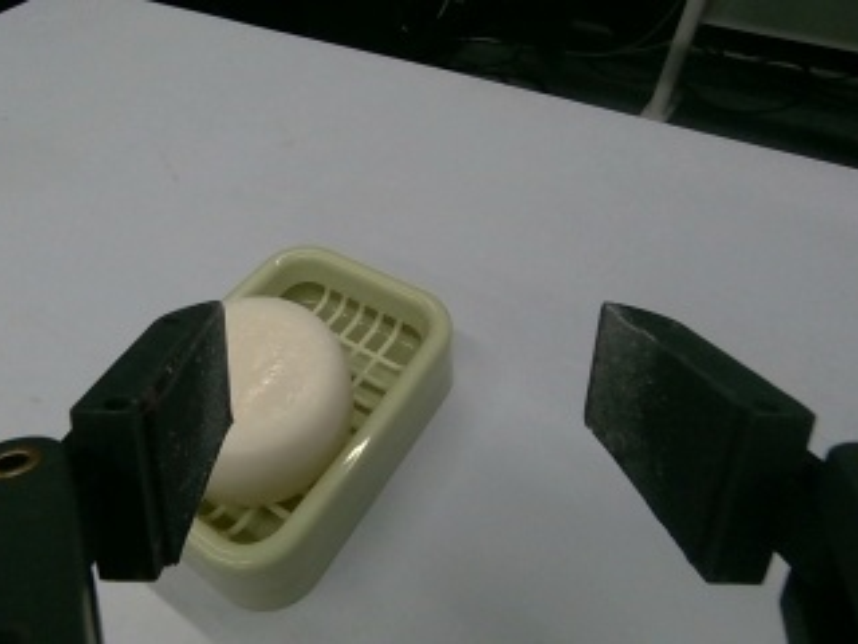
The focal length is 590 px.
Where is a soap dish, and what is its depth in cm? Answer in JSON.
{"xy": [261, 551], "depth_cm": 16.4}
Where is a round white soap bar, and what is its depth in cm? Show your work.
Pixel: (288, 374)
Edges: (273, 500), (293, 305)
Span in the image = √((293 - 273)² + (500 - 305)²) = 196 px
True span ≈ 6.2 cm
Distance from the camera = focal length × true span / span in the image = 590 × 6.2 / 196 = 18.7 cm
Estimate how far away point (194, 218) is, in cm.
31.5
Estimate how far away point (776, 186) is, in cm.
30.0
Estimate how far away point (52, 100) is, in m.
0.411
